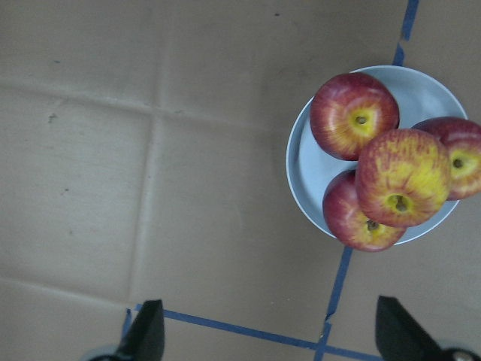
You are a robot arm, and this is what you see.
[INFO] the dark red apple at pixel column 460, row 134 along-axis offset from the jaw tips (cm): 14.0
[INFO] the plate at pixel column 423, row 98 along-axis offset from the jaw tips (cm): 19.4
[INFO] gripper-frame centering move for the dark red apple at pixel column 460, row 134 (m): 0.172 right and 0.084 up
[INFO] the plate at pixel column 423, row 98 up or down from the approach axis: up
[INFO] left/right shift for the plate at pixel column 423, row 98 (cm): 16.6 right
